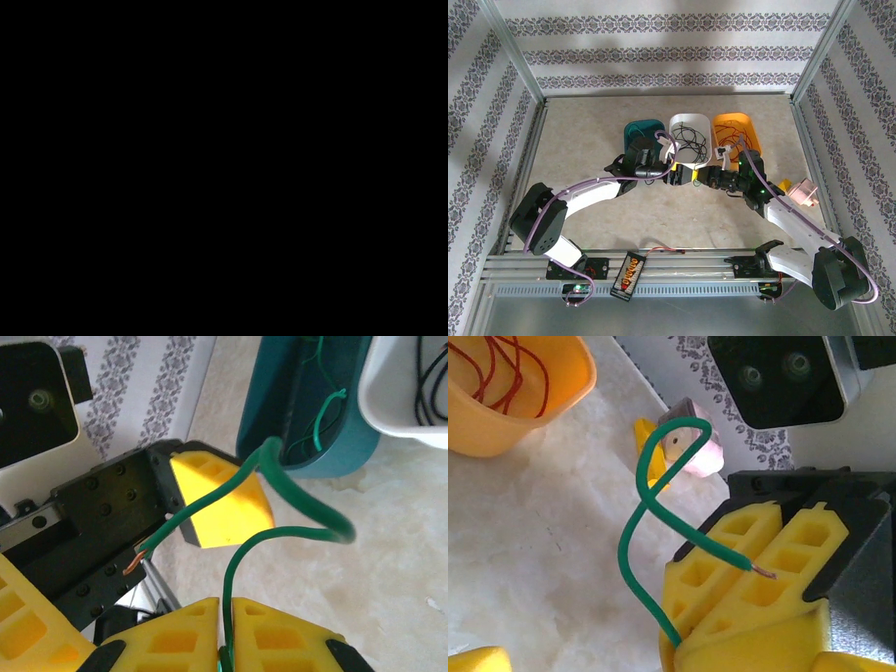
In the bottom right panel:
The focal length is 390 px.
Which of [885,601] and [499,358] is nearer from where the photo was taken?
[885,601]

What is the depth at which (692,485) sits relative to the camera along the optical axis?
20.48 inches

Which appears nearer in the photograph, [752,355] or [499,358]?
[752,355]

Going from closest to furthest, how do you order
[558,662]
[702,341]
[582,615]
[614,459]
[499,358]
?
1. [558,662]
2. [582,615]
3. [499,358]
4. [614,459]
5. [702,341]

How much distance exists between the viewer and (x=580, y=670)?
0.893 feet

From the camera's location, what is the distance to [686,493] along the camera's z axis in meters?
0.498

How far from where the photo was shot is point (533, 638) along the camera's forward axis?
25.8 centimetres

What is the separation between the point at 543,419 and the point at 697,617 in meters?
0.213

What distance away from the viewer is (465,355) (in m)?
0.322

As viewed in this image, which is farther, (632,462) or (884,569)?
(632,462)

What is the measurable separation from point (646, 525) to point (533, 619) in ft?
0.560

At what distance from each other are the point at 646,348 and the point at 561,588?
1.465ft

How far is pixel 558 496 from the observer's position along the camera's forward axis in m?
0.336

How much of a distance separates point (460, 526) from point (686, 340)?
45.3 centimetres

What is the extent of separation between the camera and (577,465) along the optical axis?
37.4cm

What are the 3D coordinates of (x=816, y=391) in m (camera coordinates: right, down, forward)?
(0.045, -0.035, 0.123)

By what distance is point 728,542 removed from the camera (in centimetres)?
12.2

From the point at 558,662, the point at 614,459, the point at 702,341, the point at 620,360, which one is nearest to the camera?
the point at 558,662

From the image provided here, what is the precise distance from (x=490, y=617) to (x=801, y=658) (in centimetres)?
21.8

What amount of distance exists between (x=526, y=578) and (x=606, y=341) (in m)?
0.371

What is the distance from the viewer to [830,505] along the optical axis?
117 mm

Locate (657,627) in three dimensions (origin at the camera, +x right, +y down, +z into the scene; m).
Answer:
(-0.013, 0.114, 0.349)

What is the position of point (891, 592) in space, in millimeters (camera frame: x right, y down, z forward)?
(63, 25, 110)
